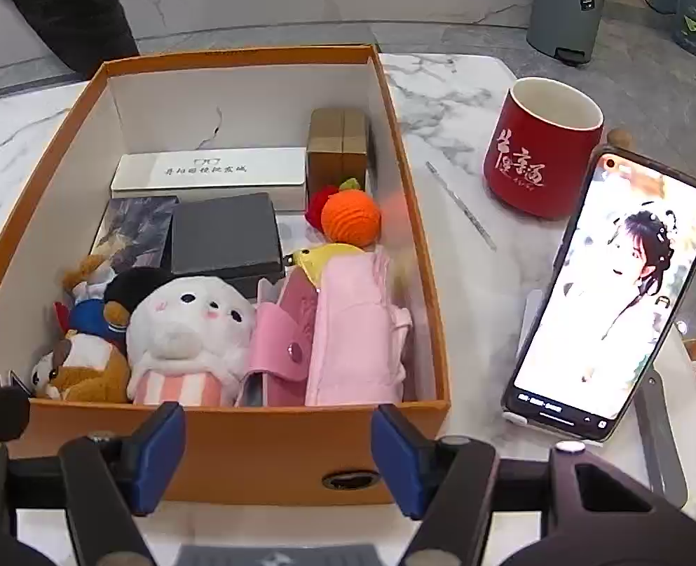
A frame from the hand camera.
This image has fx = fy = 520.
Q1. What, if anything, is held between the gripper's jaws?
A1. The gripper does not appear to be holding anything between its jaws.

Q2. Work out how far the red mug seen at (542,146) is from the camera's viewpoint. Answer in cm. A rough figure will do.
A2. Somewhere near 37 cm.

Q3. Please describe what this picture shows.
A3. An open container with an orange-brown rim holds soft toys, small boxes and pink items on a marbled surface, with a drinking vessel and a phone to its right and gripper parts in the foreground.

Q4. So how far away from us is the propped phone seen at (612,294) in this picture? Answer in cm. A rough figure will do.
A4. 25 cm from the camera.

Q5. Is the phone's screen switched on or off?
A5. The phone's screen is switched on.

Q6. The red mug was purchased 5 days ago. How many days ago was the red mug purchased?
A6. 5 days ago

